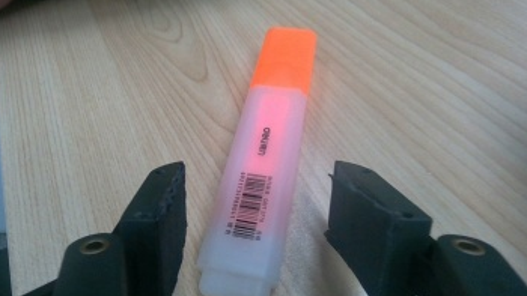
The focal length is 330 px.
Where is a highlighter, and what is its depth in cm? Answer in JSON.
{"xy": [240, 262], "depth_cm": 9.9}
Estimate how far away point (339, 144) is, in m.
0.134
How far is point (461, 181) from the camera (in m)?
0.120
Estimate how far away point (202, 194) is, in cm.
12.7
